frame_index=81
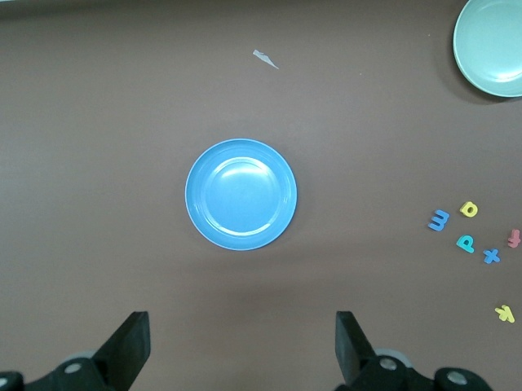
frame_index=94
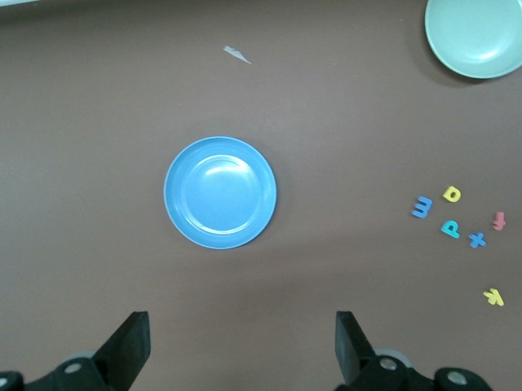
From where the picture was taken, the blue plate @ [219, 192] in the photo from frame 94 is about 572mm away.
